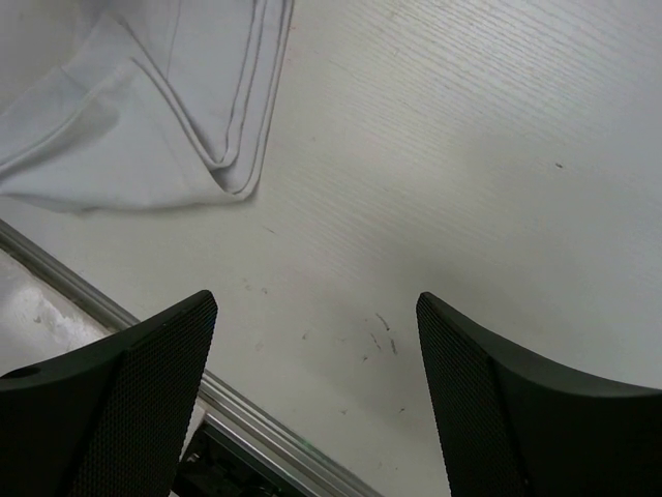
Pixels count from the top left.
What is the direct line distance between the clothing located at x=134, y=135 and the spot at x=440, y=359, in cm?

about 33.3 cm

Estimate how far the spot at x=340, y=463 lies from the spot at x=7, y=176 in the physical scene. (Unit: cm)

about 39.8 cm

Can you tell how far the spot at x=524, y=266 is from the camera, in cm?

about 27.2 cm

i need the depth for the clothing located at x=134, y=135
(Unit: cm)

about 34.8 cm

